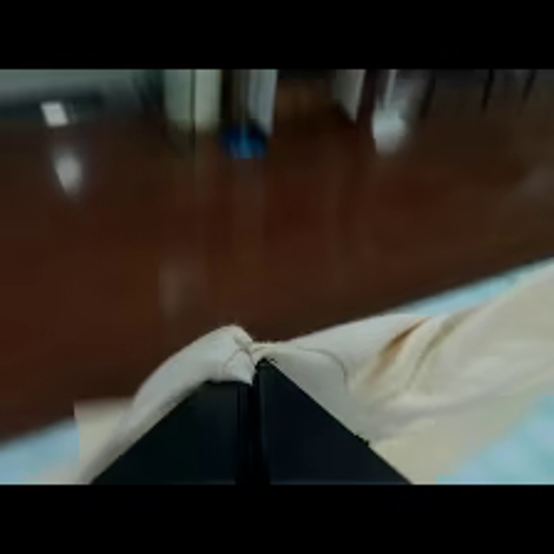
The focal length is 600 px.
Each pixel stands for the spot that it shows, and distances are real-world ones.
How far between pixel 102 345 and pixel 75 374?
66mm

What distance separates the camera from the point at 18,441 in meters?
0.74

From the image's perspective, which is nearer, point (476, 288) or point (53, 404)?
point (53, 404)

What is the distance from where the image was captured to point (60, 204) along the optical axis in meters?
1.14

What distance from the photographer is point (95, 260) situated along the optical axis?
1020 millimetres

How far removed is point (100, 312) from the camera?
925mm

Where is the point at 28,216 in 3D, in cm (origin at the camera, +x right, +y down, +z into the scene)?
(-42.3, -12.9, 109.4)

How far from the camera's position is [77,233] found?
1.07 m

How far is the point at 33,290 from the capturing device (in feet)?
3.11

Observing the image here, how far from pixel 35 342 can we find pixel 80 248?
0.760 ft

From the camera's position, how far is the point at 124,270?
100.9 cm

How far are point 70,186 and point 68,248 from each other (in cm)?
20.4

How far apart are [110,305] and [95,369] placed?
136 mm

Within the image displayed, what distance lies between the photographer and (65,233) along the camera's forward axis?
1068 millimetres

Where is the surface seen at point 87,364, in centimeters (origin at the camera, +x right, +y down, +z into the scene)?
(-24.2, 11.1, 84.4)

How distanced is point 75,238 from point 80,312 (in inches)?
7.70

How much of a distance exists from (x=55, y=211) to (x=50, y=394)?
440 mm

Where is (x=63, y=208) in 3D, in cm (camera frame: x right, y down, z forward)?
(-36.9, -14.7, 112.3)

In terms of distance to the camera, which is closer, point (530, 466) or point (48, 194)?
point (530, 466)

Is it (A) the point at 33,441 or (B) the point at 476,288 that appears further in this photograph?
(B) the point at 476,288

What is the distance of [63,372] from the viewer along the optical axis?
828mm
